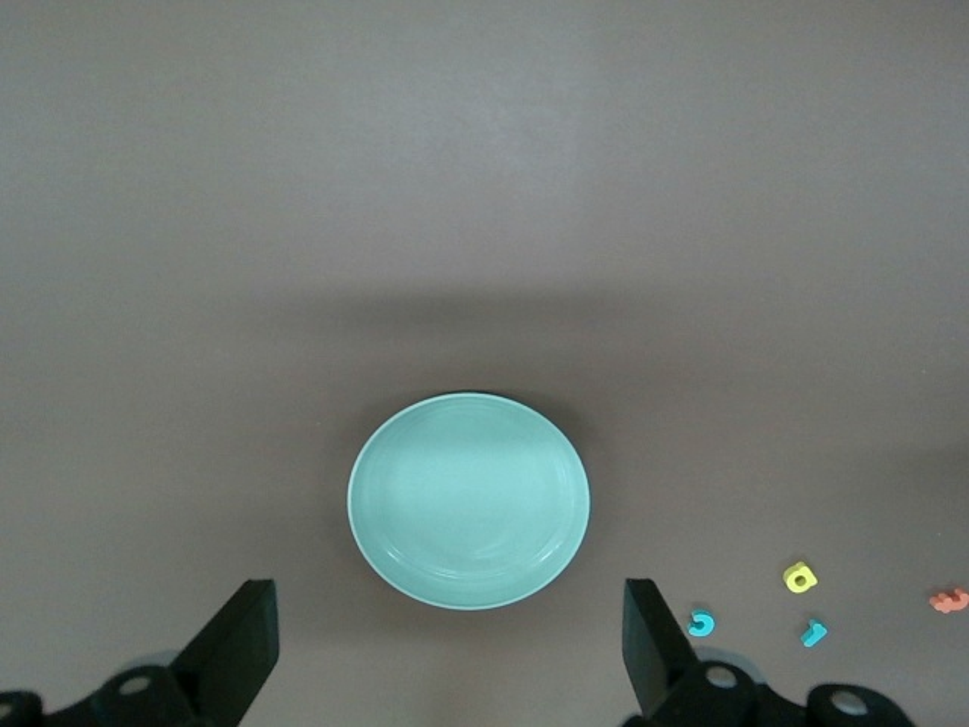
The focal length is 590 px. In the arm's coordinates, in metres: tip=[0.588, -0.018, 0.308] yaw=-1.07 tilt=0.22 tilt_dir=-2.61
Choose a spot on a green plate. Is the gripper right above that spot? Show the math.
Green plate: at (470, 492)
Spot straight below the gripper: (472, 328)
Gap right in the picture ≈ -0.007 m
Gap up in the picture ≈ -0.141 m
Picture right, in the arm's axes = (cos(yaw), sin(yaw)) = (cos(-1.07), sin(-1.07)) = (0.480, -0.877)
Picture up, in the arm's axes = (-sin(yaw), cos(yaw)) = (0.877, 0.480)
Move = gap right × picture right + gap up × picture up = -0.007 × (0.480, -0.877) + (-0.141) × (0.877, 0.480) = (-0.127, -0.062) m
Goal = tip + move = (0.588, -0.018) + (-0.127, -0.062) = (0.461, -0.080) m
Distance to move = √((-0.127)² + (-0.062)²) = 0.141 m
Lined up (within 0.02 m)? 0.141 ≥ 0.02, so no
